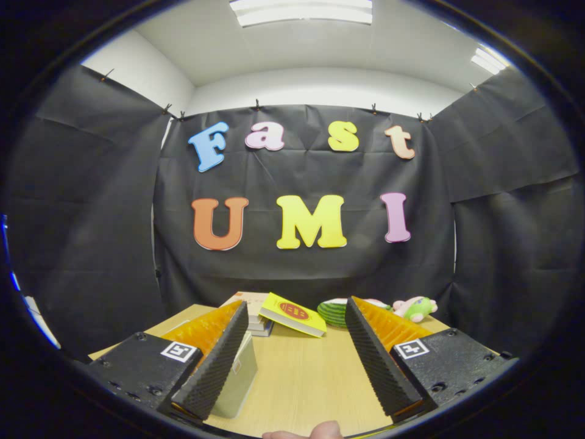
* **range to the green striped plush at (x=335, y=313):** 67.2 cm.
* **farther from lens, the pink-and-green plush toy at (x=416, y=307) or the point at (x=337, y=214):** The point at (x=337, y=214).
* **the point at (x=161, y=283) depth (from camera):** 95.5 cm.
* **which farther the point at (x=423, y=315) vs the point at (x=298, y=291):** The point at (x=298, y=291).
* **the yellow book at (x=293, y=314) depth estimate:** 64.9 cm.
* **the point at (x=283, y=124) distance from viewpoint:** 111.5 cm.
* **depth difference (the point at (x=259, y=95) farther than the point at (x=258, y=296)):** 50.6 cm.
